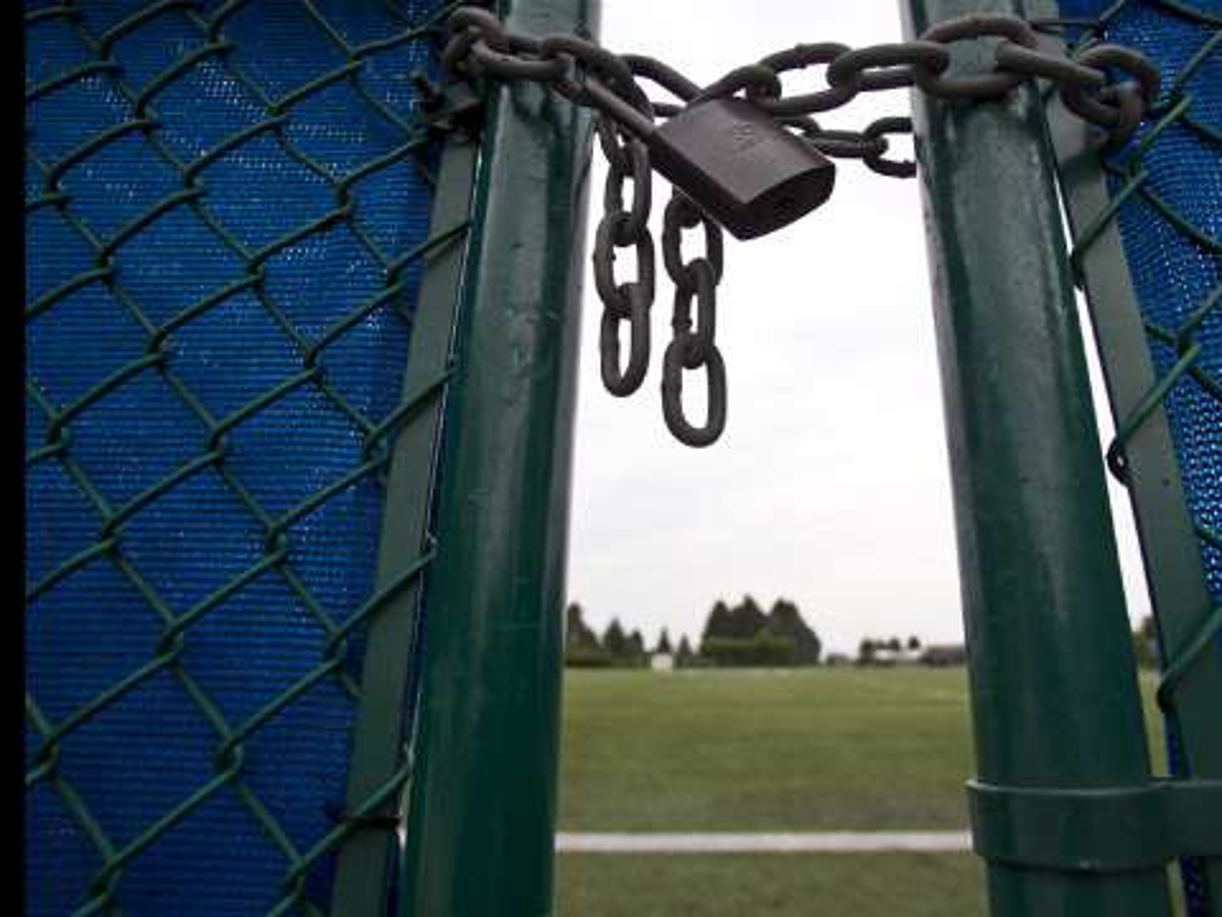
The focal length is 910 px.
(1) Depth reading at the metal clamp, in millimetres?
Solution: 265 millimetres.
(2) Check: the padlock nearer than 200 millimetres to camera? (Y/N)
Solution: N.
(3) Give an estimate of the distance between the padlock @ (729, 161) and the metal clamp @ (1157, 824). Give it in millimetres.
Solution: 235 millimetres.
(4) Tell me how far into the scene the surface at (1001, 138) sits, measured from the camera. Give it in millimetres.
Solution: 287 millimetres.
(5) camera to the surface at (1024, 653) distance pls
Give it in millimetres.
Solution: 269 millimetres.
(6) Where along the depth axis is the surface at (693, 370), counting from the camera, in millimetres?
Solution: 296 millimetres.
